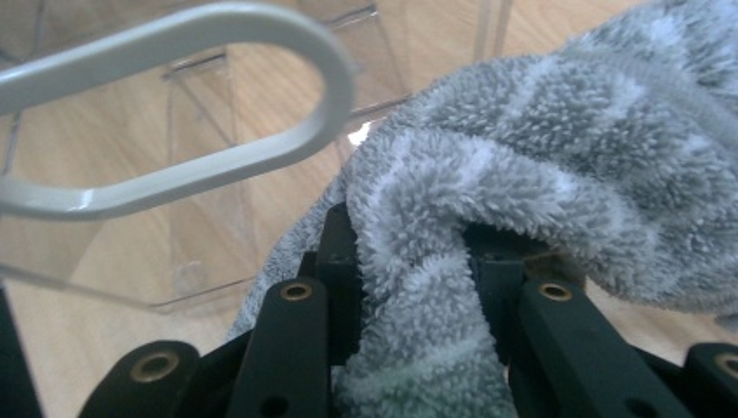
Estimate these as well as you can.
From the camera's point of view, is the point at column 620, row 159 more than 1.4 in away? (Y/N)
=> Y.
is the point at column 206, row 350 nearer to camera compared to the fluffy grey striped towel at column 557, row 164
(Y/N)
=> N.
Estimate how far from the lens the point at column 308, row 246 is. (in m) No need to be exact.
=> 0.10 m.
